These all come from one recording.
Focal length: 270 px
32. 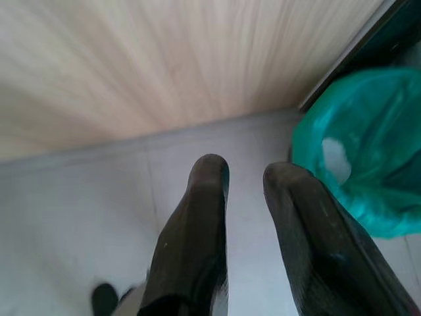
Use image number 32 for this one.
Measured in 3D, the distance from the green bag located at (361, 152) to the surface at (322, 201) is 53 cm.
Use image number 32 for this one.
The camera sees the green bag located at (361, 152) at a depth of 52 cm.
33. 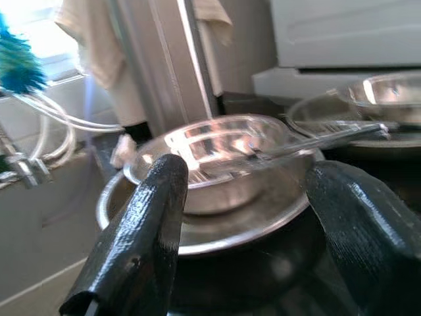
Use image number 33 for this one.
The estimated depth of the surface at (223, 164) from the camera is 24 cm.
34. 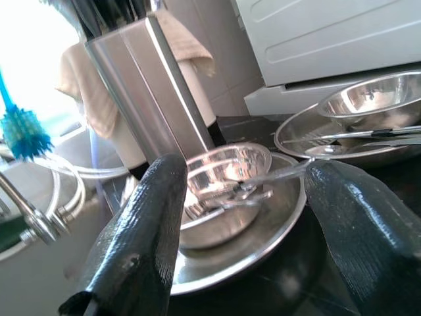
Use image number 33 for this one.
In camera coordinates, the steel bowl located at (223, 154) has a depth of 25 cm.
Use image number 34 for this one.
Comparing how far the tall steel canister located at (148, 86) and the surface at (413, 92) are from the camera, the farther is the tall steel canister located at (148, 86).
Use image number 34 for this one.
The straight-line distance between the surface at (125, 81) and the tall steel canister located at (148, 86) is 3 cm.
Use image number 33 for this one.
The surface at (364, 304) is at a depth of 6 cm.
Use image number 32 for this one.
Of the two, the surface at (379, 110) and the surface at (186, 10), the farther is the surface at (379, 110).
